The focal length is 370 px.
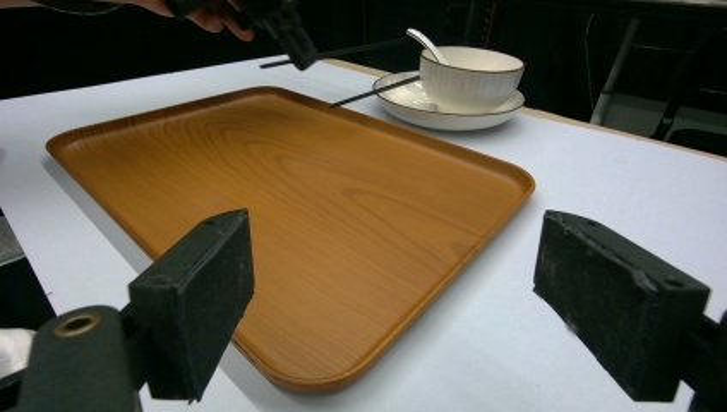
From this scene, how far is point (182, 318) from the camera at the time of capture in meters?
0.063

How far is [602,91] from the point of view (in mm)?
1469

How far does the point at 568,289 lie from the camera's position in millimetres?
86

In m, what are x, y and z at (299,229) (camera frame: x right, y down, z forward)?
(-0.044, 0.016, 0.258)

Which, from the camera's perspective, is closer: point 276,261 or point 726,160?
point 276,261

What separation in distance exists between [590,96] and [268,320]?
171.9 cm

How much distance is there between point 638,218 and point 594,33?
1.482m

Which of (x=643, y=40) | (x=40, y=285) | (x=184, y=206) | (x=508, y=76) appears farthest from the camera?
(x=643, y=40)

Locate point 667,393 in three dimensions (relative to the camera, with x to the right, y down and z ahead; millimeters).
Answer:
(56, 34, 68)

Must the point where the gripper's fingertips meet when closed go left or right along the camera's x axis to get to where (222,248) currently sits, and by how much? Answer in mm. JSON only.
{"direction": "left", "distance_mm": 38}

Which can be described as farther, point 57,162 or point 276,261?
point 57,162

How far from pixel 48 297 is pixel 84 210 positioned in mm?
92

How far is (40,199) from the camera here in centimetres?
28.0

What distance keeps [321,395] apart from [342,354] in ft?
0.070

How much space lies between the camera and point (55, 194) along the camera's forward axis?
287mm

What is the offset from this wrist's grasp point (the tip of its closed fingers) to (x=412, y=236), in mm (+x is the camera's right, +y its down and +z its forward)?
(25, 14, 144)

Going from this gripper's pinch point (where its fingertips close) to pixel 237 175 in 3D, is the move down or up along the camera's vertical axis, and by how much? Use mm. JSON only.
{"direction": "up", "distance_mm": 32}

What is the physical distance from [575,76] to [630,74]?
0.620 feet

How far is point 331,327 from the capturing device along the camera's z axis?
0.628ft

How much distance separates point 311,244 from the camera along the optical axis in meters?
0.246

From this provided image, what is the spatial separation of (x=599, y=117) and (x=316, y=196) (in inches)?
63.87

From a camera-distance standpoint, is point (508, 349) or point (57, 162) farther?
point (57, 162)

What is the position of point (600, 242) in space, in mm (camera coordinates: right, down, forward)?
(50, 8, 78)

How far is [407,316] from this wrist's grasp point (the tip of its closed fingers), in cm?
9.0

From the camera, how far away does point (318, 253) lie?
238 mm

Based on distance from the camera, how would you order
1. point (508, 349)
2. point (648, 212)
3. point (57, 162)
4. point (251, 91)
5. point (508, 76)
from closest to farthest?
1. point (508, 349)
2. point (648, 212)
3. point (57, 162)
4. point (508, 76)
5. point (251, 91)

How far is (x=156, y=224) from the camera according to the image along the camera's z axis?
0.257 m
